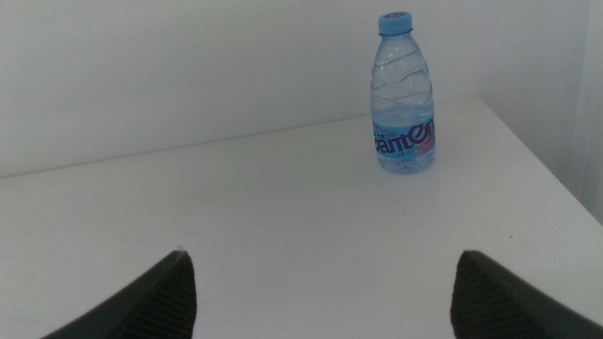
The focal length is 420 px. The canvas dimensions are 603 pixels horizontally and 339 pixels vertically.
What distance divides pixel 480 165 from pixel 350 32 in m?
0.242

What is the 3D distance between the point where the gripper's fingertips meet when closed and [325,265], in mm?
252

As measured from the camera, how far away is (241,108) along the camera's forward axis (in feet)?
2.034

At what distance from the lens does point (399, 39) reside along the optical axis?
414 millimetres

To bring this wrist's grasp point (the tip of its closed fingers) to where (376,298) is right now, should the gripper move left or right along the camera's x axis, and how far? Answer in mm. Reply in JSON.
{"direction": "right", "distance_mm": 54}

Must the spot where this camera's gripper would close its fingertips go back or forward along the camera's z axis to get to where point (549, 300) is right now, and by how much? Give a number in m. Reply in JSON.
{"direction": "back", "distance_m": 0.030}

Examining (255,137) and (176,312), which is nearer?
(176,312)

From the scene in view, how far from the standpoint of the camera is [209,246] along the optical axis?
1.376ft

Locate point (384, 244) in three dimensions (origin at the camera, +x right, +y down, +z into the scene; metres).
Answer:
(0.079, 0.064, 0.375)

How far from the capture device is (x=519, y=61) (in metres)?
0.583

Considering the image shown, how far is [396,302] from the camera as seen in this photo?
0.317 meters

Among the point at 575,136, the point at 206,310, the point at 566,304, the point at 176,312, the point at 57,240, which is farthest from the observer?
the point at 575,136

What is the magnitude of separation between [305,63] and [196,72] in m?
0.153

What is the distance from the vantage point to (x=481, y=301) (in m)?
0.101

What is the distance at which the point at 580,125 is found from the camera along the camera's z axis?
60.7cm

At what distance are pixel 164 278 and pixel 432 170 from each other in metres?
0.411

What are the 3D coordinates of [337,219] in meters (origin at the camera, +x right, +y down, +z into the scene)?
(0.042, 0.048, 0.419)

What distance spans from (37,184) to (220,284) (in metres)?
0.419

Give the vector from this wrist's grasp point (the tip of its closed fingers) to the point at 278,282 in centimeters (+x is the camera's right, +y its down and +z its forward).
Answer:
(-2.1, 6.1, 23.9)

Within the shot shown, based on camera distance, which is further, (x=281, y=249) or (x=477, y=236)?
(x=281, y=249)

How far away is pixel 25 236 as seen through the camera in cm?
50.1

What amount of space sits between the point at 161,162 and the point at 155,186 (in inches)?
2.88

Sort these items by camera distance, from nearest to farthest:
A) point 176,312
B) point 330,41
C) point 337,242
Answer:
point 176,312, point 337,242, point 330,41

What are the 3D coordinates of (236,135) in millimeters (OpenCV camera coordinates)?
(-88, -55, 641)

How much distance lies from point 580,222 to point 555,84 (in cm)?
32.0

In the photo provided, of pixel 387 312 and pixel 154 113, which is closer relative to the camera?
pixel 387 312

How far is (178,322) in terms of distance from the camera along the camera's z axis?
10.4cm
